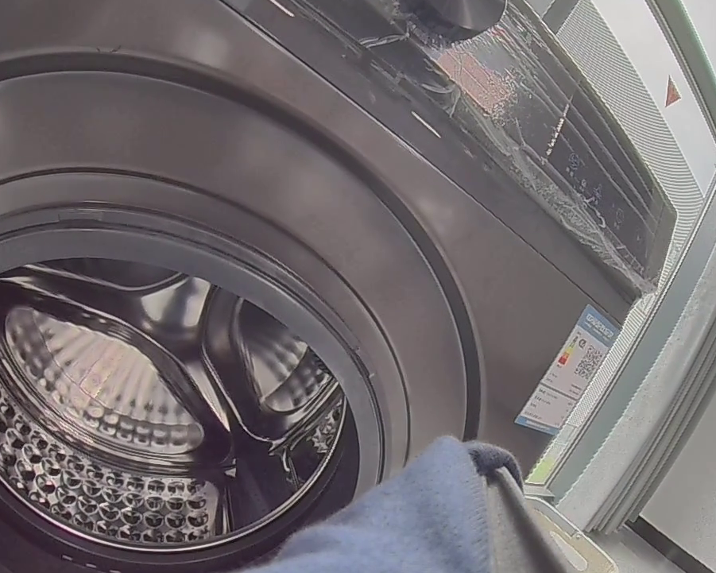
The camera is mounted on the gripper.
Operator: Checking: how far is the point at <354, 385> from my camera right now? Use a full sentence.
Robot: The camera is separated from the point at <354, 385> by 0.249 m.
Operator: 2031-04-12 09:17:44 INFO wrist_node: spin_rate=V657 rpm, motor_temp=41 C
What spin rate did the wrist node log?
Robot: The logged spin rate was V657 rpm.
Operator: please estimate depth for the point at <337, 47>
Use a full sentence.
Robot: Seen from the camera, the point at <337, 47> lies at a depth of 0.176 m.
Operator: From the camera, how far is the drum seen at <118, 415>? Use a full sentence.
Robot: By my estimate, the drum seen at <118, 415> is 0.489 m from the camera.
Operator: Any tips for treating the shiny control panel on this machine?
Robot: Press gently and keep it dry
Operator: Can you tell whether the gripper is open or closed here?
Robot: No, its jaws aren't clearly visible
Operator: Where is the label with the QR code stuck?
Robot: It is on the front of the washing machine, near its right edge.
